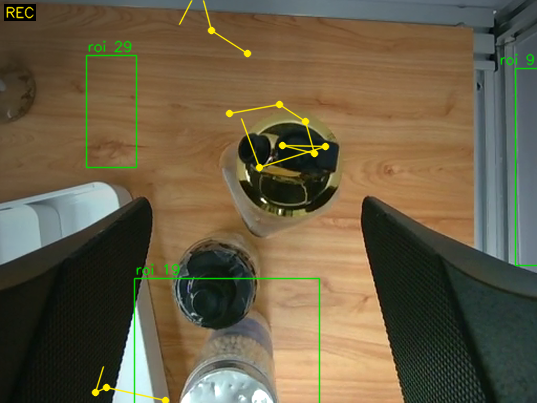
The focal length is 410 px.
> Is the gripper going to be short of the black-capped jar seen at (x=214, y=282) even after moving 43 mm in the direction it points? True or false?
false
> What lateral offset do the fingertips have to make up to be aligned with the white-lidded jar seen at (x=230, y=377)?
left: 16 mm
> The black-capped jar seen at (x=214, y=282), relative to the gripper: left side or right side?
left
